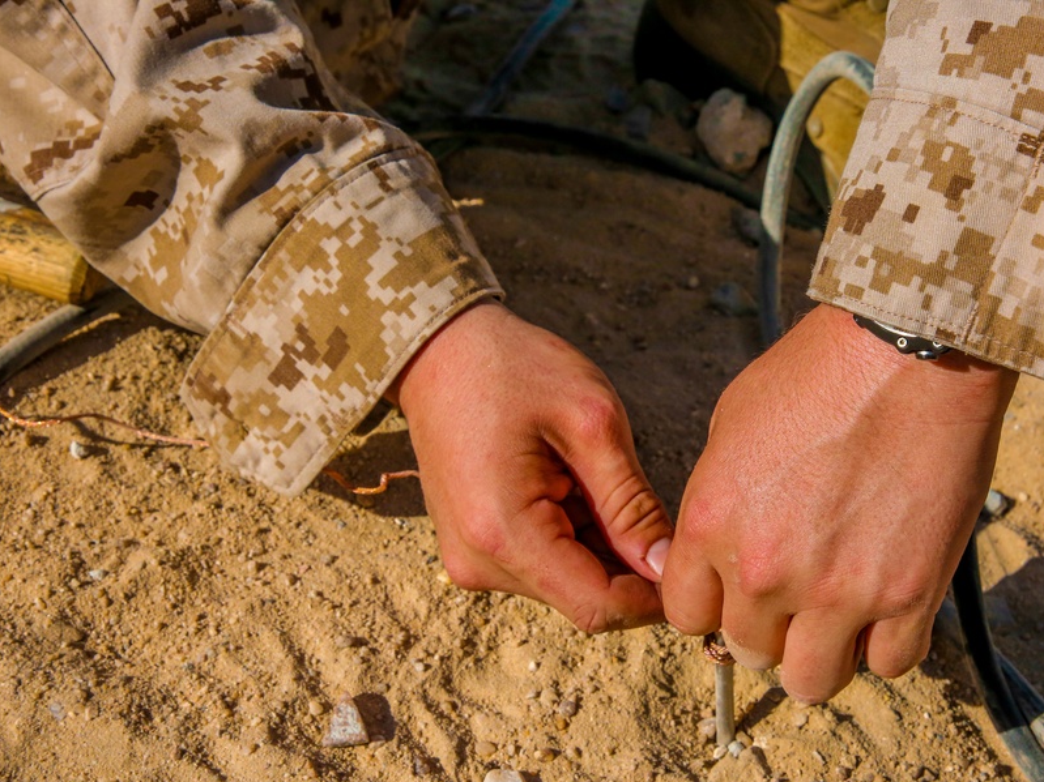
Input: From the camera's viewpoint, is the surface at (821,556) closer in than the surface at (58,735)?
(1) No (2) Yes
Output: (2)
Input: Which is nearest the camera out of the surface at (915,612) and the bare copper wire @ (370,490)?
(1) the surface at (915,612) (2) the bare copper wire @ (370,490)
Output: (1)
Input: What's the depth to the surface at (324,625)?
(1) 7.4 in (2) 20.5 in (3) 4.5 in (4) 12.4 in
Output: (2)
